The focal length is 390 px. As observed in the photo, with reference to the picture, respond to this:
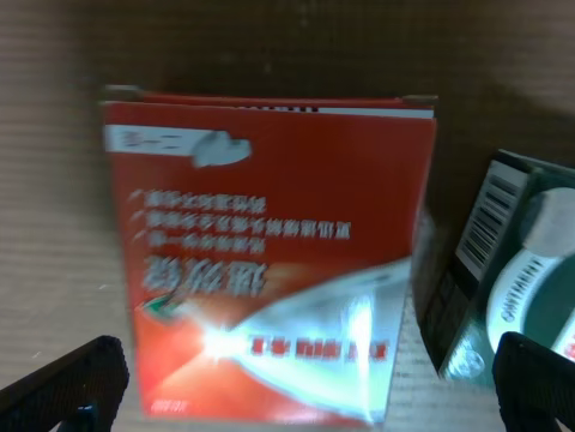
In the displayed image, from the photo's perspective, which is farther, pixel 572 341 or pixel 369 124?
pixel 572 341

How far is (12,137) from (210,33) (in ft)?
0.22

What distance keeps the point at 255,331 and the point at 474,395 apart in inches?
3.74

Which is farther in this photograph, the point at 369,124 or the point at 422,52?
the point at 422,52

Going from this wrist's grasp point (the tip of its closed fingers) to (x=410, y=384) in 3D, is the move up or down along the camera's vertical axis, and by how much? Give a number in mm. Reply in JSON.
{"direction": "down", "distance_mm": 28}

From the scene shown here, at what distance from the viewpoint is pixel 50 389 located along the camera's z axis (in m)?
0.07

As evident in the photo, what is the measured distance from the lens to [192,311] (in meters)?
0.10

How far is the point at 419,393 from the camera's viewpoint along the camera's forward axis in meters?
0.14

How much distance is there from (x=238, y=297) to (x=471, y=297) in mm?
62

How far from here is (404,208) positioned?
0.278 ft

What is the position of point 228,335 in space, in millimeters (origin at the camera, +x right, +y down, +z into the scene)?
(-15, 30, 99)

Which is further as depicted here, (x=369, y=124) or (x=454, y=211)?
(x=454, y=211)

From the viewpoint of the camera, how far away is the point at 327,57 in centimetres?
10.4

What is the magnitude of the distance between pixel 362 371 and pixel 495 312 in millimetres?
38

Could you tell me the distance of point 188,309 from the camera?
0.10 meters

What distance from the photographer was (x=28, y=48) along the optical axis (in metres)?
0.11

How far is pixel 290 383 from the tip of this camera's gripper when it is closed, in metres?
0.01

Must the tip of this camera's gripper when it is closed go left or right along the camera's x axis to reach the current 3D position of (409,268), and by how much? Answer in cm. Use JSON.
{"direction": "right", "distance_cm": 2.6}

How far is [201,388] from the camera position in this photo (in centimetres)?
10.6

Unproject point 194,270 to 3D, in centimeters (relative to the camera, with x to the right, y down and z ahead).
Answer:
(-2.2, 1.3, 9.3)

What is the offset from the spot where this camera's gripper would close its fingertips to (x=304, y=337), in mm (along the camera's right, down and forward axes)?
(2, -3, 3)

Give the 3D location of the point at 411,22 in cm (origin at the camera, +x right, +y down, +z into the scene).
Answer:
(3.2, -5.0, 10.0)

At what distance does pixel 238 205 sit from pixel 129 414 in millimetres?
114

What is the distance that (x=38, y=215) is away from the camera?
0.12 metres

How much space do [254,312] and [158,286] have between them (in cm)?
2.4
